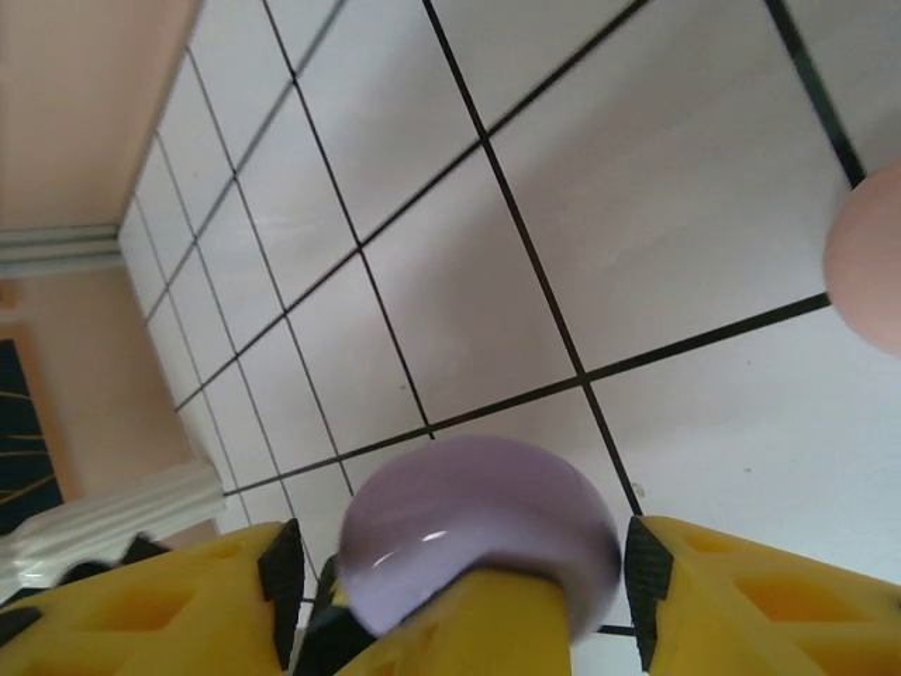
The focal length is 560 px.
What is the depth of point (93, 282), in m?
0.638
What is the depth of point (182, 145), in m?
0.424
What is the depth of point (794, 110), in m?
0.142
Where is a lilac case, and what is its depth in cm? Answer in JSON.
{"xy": [477, 535], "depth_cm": 7.9}
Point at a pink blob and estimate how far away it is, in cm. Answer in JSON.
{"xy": [870, 275], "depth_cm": 12.3}
